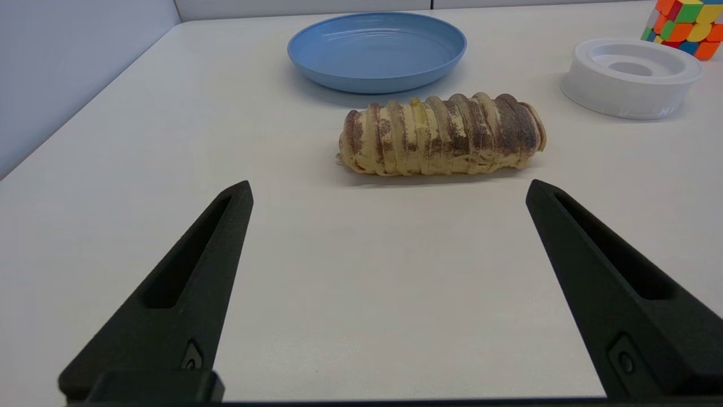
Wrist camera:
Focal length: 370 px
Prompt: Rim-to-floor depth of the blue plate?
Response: 2.4 cm

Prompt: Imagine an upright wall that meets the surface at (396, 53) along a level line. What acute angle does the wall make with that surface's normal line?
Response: 3 degrees

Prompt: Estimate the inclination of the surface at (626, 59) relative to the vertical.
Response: 68 degrees

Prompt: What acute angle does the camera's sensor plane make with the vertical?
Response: 42 degrees

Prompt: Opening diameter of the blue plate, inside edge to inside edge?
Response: 18.4 cm

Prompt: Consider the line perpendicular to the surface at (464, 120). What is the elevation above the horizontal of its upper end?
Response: 74 degrees

